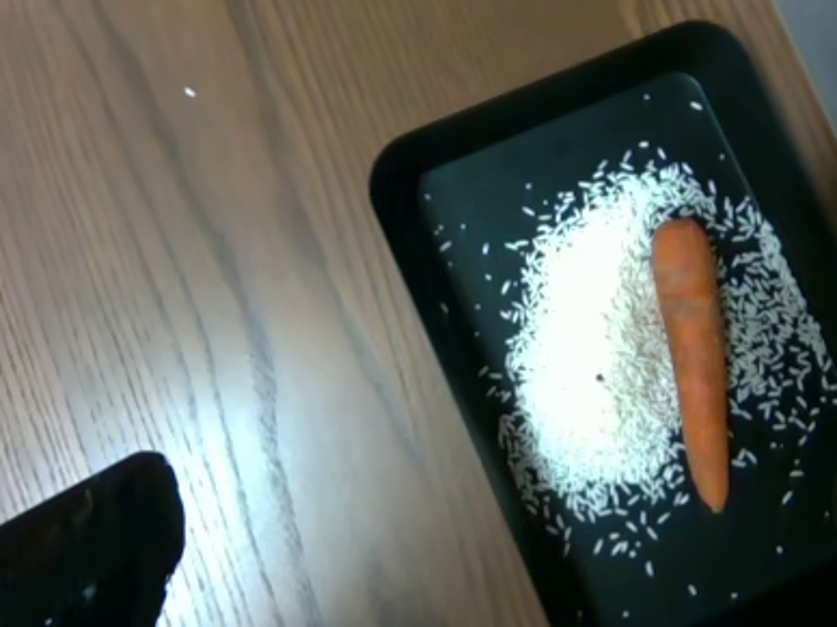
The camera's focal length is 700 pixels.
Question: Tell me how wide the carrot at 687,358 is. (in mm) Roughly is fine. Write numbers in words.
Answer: Twenty-five millimetres.

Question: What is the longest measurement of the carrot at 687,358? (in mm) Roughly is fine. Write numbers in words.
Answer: One hundred forty-one millimetres.

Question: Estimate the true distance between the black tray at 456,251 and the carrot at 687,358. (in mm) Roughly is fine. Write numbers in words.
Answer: One hundred twenty-one millimetres.

